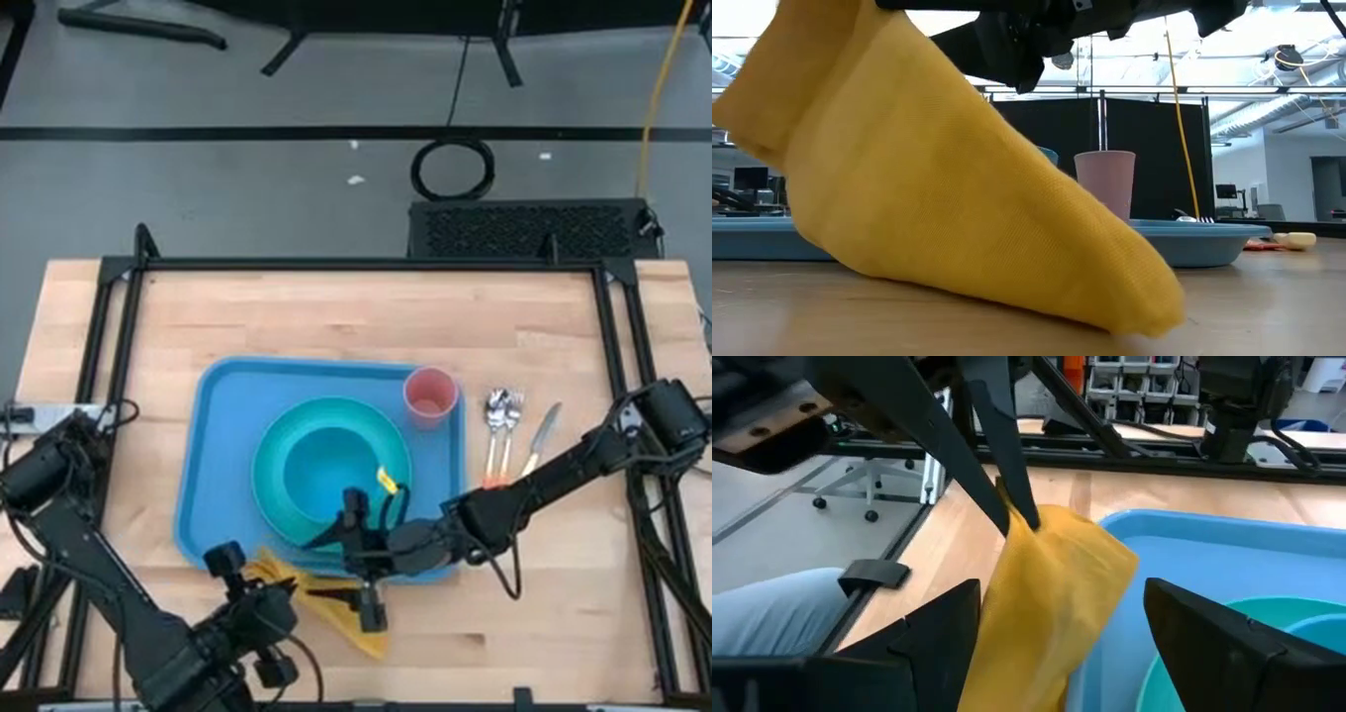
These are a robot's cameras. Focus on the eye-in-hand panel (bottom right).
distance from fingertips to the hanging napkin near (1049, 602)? 1.0 cm
